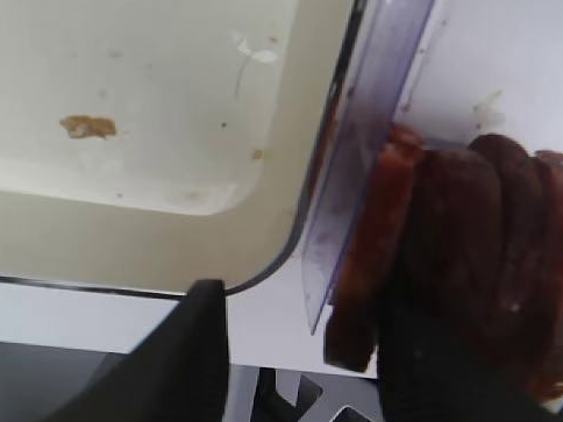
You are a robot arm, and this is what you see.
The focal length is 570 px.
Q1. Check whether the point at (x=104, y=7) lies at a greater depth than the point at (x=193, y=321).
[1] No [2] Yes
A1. 2

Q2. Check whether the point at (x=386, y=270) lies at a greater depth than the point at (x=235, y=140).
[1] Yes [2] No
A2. 2

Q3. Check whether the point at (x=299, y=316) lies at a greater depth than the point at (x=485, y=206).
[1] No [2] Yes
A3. 2

